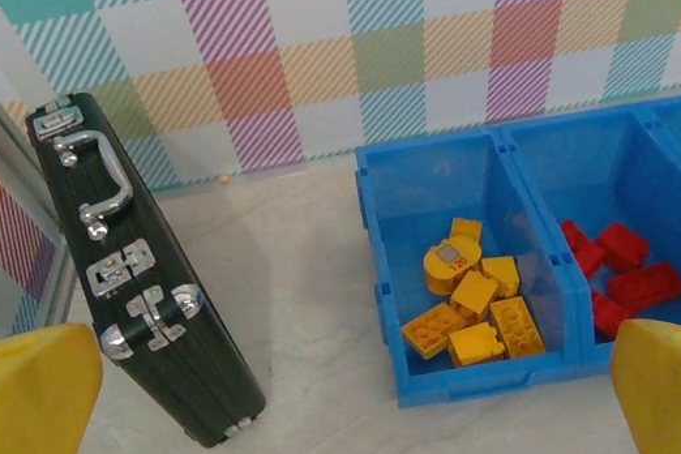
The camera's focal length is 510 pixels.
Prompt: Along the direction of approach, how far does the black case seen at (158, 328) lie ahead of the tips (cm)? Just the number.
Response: 16.6

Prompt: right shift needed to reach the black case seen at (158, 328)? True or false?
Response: false

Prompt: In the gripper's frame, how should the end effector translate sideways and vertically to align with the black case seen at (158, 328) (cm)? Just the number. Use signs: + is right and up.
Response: (-11.7, -15.8)

